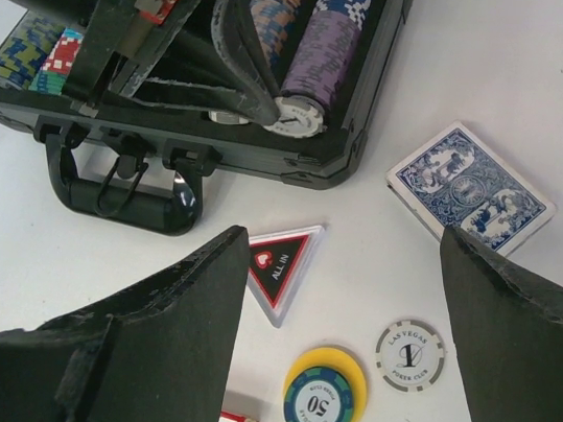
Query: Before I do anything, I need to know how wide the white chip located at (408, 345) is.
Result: 1.6 inches
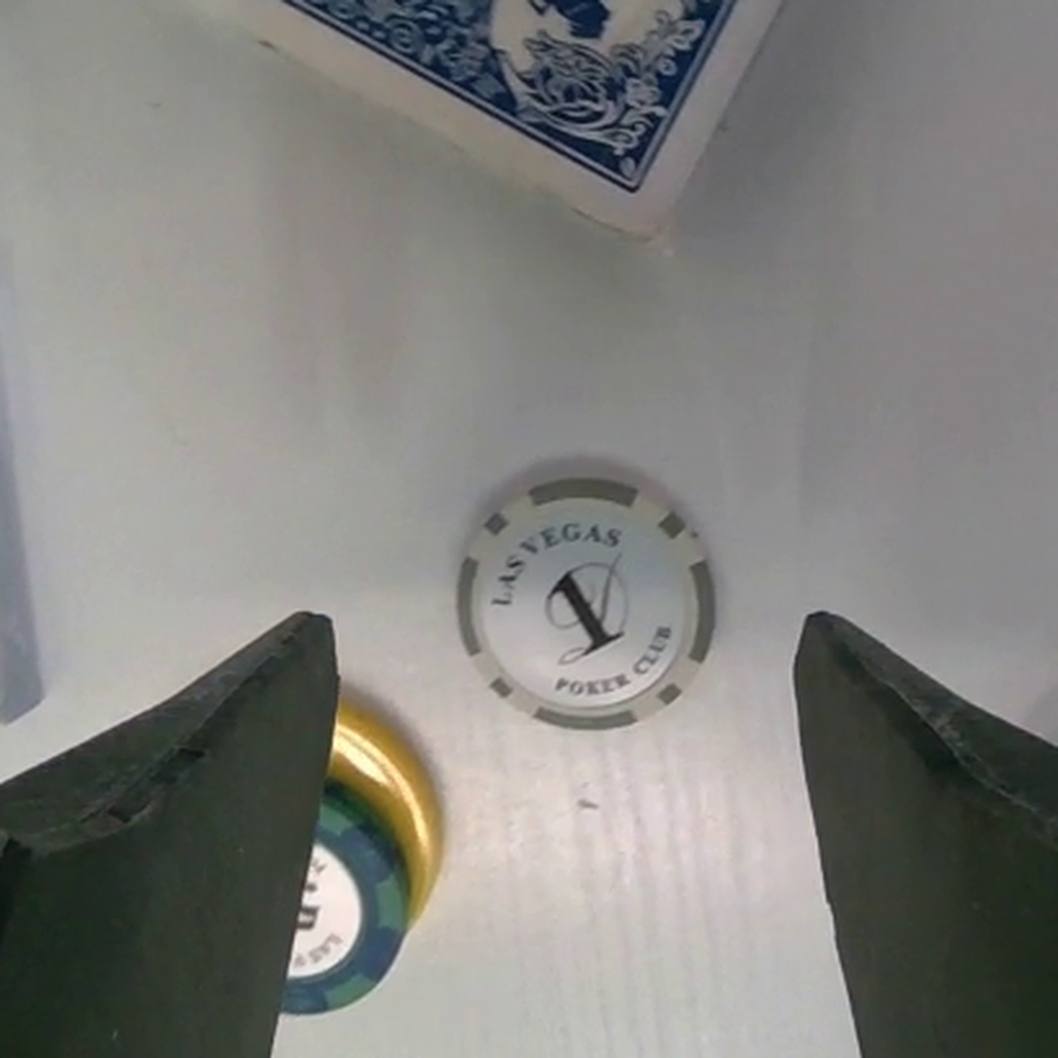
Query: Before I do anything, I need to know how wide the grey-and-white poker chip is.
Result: 1.6 inches
